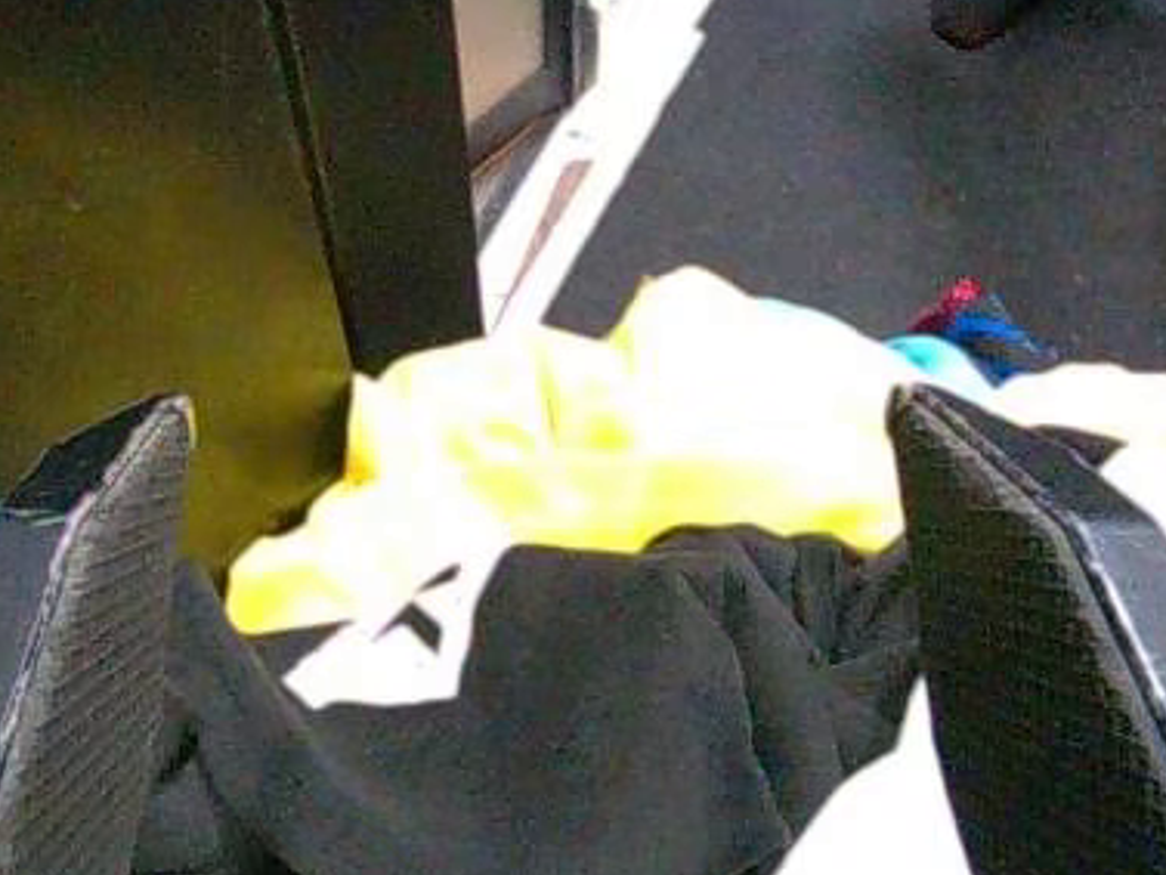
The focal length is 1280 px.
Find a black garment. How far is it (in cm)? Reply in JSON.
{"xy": [663, 709], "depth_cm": 19.8}
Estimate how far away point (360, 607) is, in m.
0.32
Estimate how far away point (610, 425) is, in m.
0.31
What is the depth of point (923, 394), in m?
0.11
